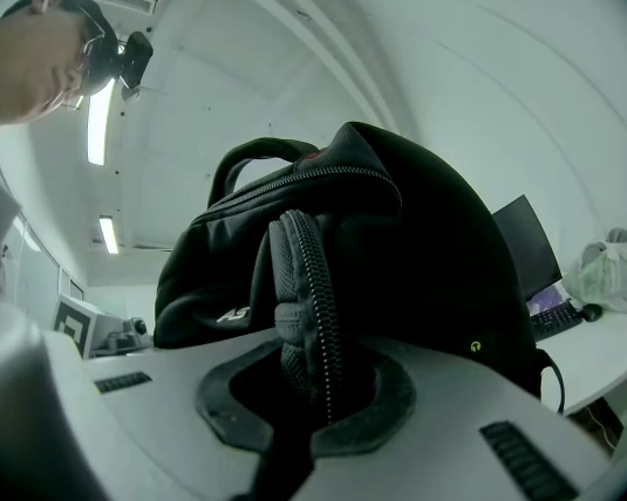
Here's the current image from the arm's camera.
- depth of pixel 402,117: 1.96 m
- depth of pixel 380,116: 1.66 m
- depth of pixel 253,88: 1.46 m
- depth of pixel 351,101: 1.90 m
